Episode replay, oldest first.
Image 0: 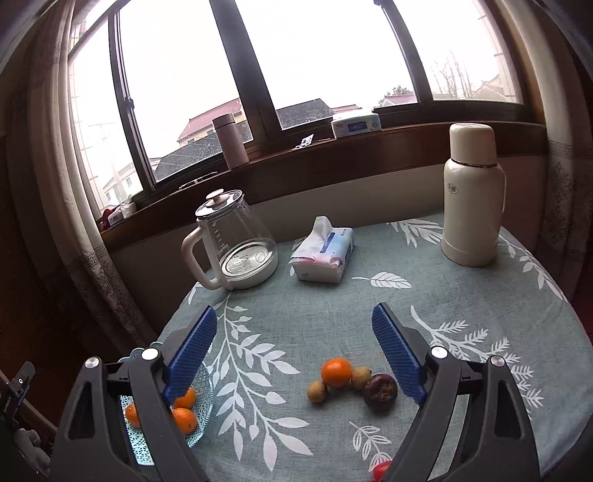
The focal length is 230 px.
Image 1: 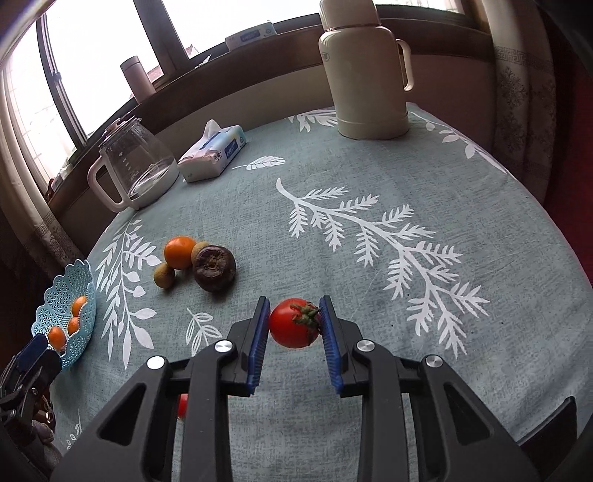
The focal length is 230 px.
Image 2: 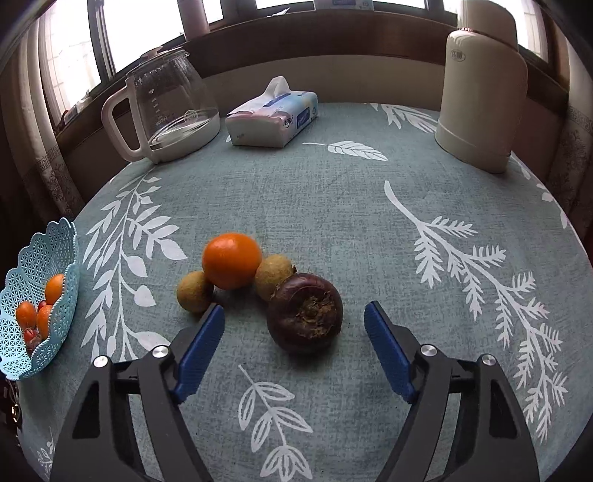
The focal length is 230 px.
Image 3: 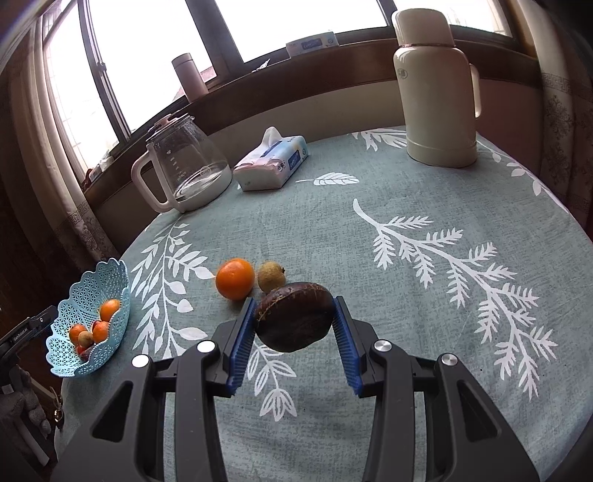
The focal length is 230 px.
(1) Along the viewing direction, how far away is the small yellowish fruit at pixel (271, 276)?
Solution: roughly 20.0 centimeters
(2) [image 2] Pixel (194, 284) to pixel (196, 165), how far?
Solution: roughly 21.2 centimeters
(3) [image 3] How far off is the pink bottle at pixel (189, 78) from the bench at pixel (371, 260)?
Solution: roughly 66.2 centimeters
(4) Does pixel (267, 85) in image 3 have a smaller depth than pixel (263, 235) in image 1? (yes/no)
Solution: no
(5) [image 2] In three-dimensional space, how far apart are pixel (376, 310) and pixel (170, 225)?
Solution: roughly 20.4 centimeters
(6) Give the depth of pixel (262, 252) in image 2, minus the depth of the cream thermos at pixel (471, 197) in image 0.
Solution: -10.9 centimeters
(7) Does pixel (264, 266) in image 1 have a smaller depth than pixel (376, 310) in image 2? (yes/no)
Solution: no
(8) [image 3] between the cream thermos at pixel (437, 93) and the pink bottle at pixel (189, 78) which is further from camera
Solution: the pink bottle
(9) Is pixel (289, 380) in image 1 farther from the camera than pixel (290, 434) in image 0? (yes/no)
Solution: no
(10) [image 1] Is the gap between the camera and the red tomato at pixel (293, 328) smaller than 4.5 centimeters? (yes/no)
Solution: no
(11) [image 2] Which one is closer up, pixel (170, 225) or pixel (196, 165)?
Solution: pixel (170, 225)
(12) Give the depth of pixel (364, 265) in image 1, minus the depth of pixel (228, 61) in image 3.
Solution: -35.6 centimeters
